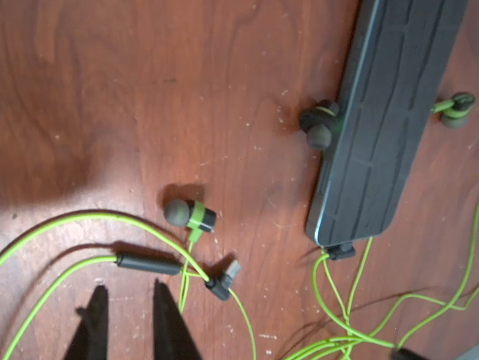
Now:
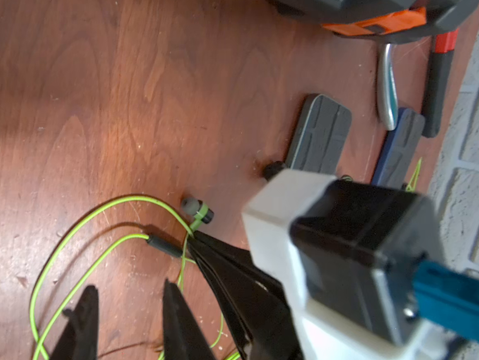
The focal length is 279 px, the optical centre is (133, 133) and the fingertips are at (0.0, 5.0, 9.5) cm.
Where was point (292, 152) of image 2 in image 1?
[350, 79]
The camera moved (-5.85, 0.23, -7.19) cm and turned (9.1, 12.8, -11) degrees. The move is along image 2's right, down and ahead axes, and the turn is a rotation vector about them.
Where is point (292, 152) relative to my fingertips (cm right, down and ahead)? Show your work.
Match in image 1: (350, 79)
Lens distortion: small
Corrected for the turn = (350, 79) rotated by (-9.1, -12.8, 11) degrees = (264, 159)
Shift in x = 264 - 292 = -28 px
Pixels from centre = 264 - 133 = 131 px
Depth = (focal length × move right - pixels from centre × move ahead) / shift = (279 × (-5.85) - 131 × (-7.19)) / (-28) = (-1632.15 - (-941.89)) / (-28) = -690.26 / (-28) = 24.7 cm
Right of the camera ≈ 14.2 cm
Down from the camera ≈ 1.5 cm
Offset = (right, down, depth) - fingertips = (14.2, 1.5, 24.7) - (0.0, 5.0, 9.5) = (14.2, -3.5, 15.2) cm
Is that point where the fingertips would close? no
